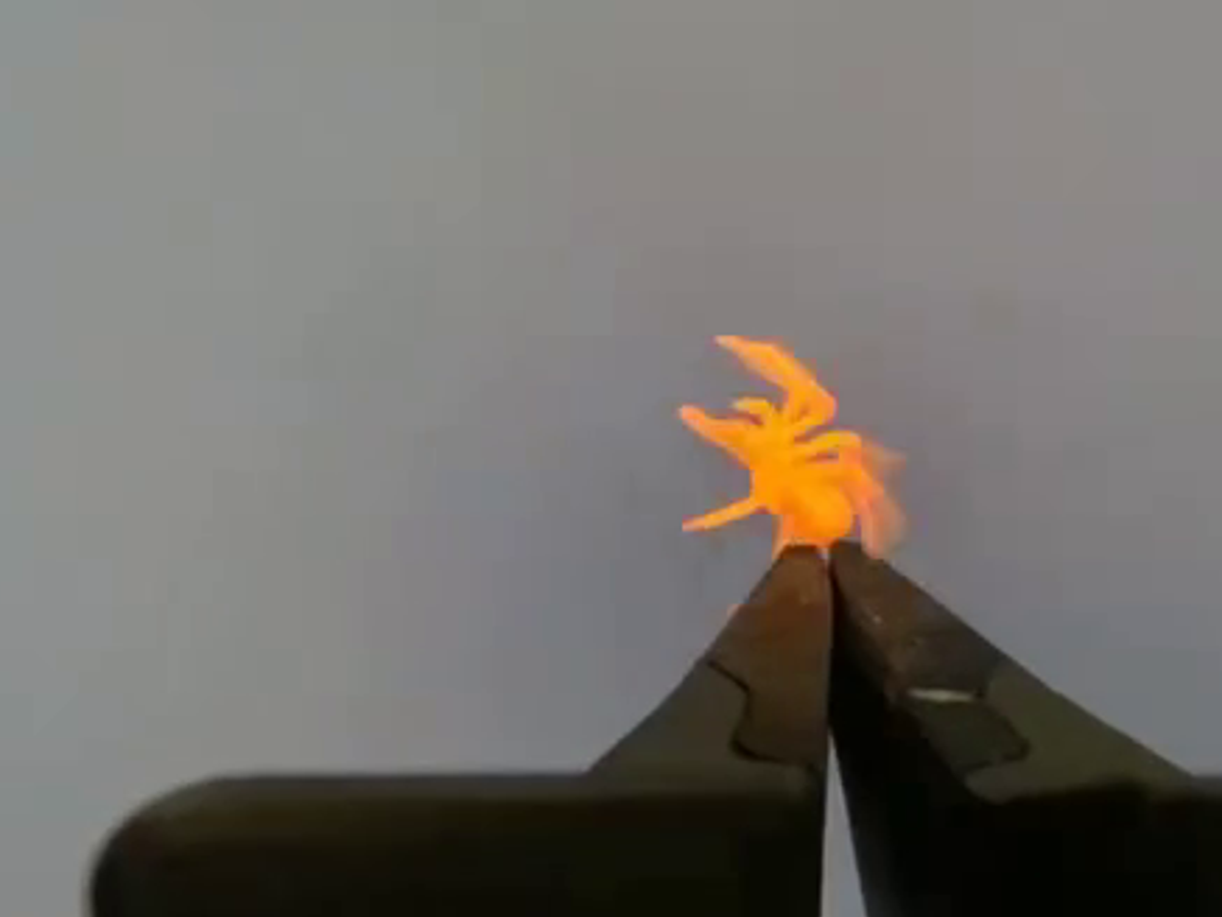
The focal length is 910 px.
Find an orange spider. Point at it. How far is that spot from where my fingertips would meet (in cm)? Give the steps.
Where the fingertips would meet: at (834, 589), depth ≈ 10.9 cm
Orange spider: at (792, 451), depth ≈ 12.7 cm
Ahead = object depth - fingertip depth = 12.7 - 10.9 = 1.8 cm
Right of the fingertips ≈ -0.4 cm
Down from the fingertips ≈ -1.6 cm
Distance = sqrt(ahead^2 + right^2 + down^2) = sqrt(1.8^2 + (-0.4)^2 + (-1.6)^2) = 2.4 cm
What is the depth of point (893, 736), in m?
0.07
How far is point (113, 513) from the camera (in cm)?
13.3
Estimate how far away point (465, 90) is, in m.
0.13
